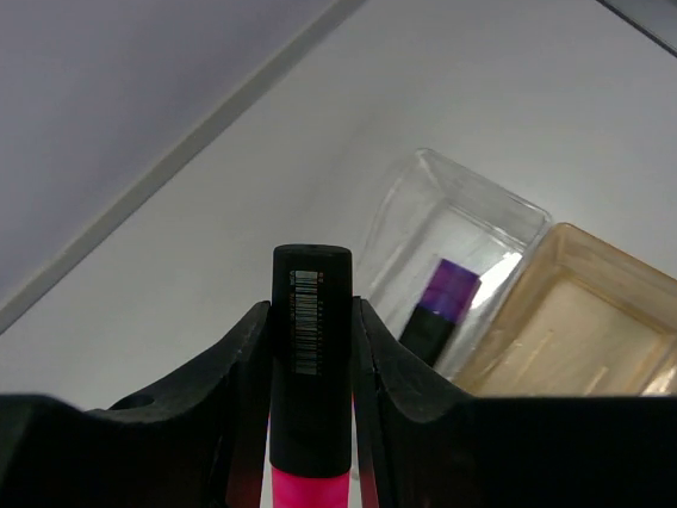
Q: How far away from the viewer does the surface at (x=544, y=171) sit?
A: 29.4 centimetres
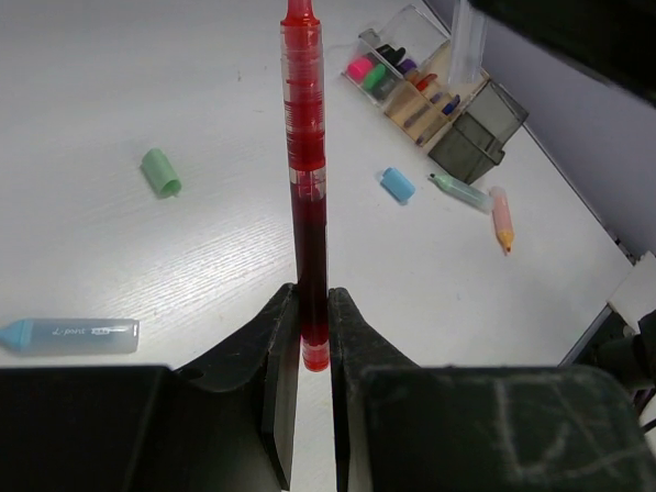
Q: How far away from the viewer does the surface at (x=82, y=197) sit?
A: 37.5 centimetres
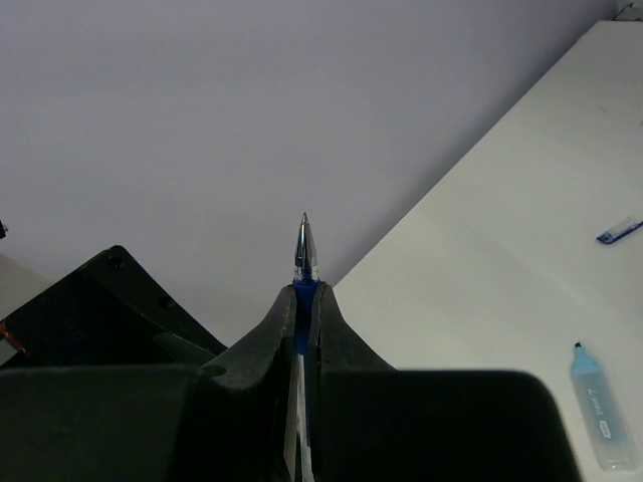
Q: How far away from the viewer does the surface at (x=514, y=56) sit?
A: 56.3 centimetres
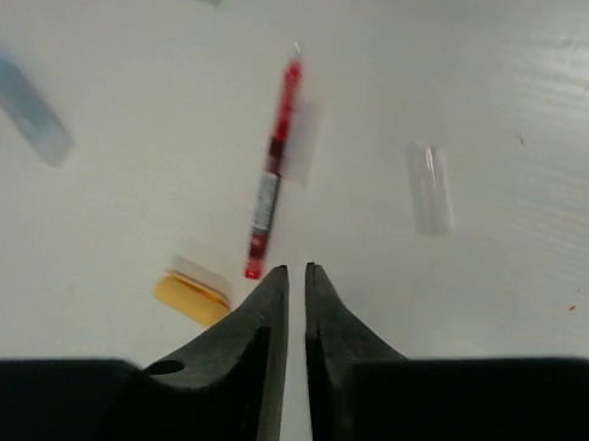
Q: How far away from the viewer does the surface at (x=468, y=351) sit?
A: 21.7 centimetres
